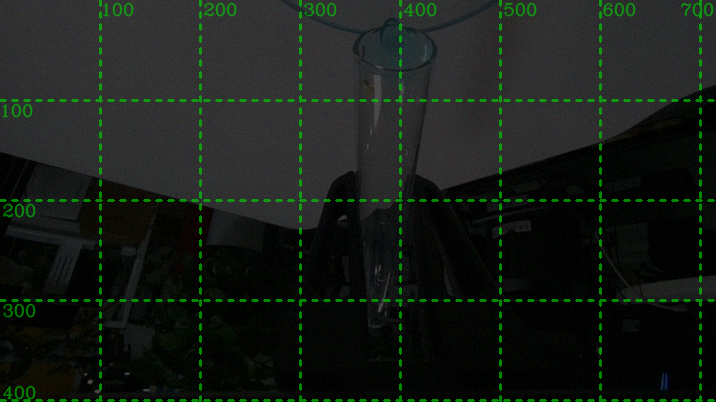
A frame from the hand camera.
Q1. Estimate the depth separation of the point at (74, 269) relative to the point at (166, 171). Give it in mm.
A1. Behind the point at (166, 171), at a greater camera distance, sits the point at (74, 269), by 1887 mm.

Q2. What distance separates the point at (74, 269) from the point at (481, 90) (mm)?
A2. Between the point at (74, 269) and the point at (481, 90), the distance is 2788 mm.

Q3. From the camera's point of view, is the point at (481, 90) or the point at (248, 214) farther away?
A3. Of the point at (248, 214) and the point at (481, 90), the one with the larger depth is the point at (248, 214).

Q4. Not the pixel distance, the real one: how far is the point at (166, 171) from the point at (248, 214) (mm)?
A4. The point at (166, 171) and the point at (248, 214) are 134 mm apart.

